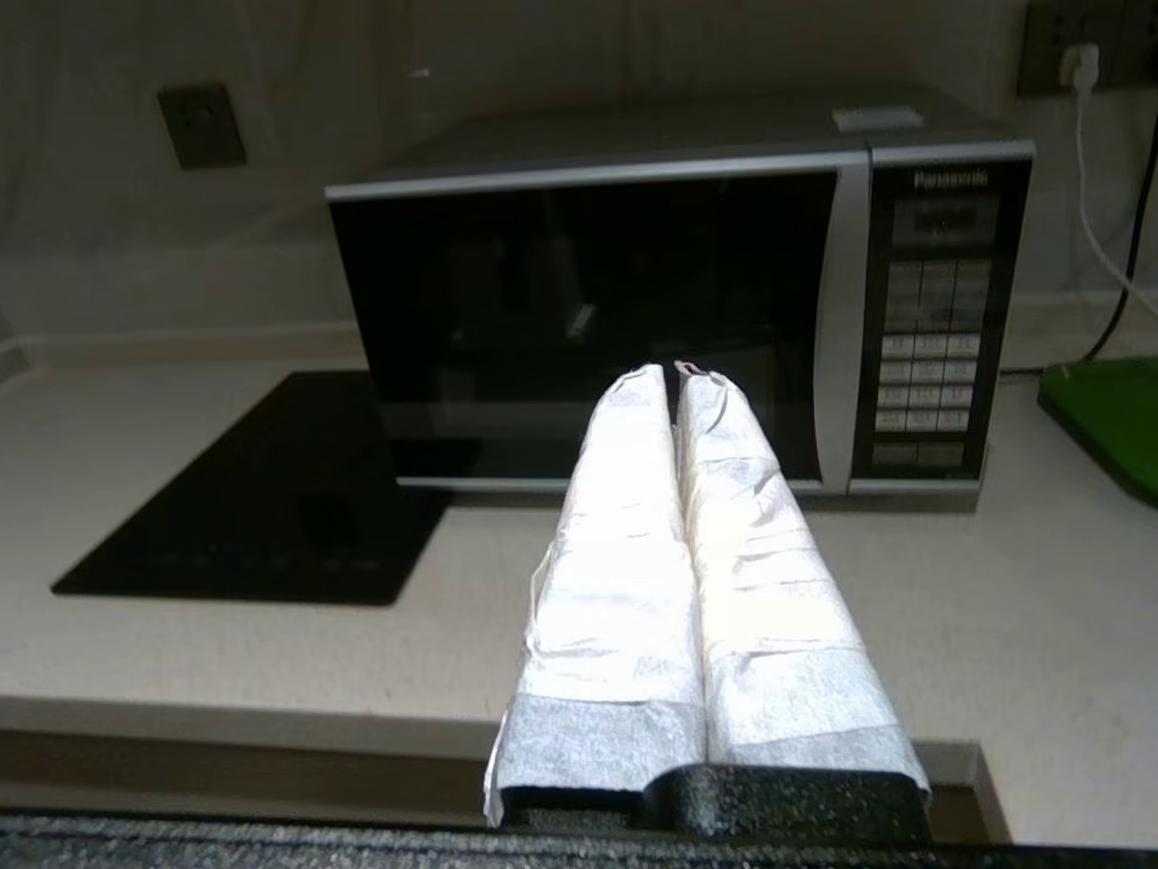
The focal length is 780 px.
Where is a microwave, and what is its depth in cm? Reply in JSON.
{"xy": [761, 237], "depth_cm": 53.4}
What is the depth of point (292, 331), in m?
1.08
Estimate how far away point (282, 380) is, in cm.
102.3
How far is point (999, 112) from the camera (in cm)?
80.2
